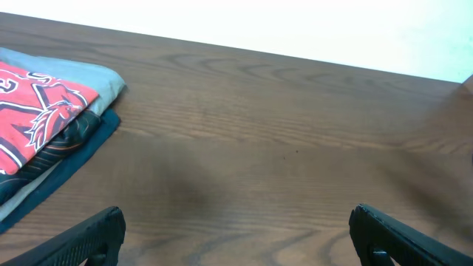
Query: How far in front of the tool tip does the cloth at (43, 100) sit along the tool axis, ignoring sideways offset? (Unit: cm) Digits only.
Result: 23.5
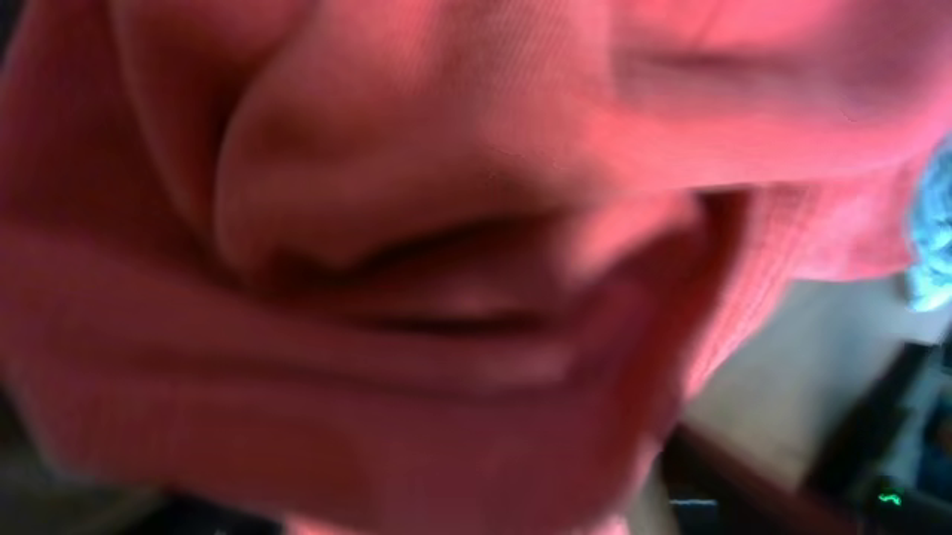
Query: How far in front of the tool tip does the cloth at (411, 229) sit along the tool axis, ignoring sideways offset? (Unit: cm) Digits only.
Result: 1.4
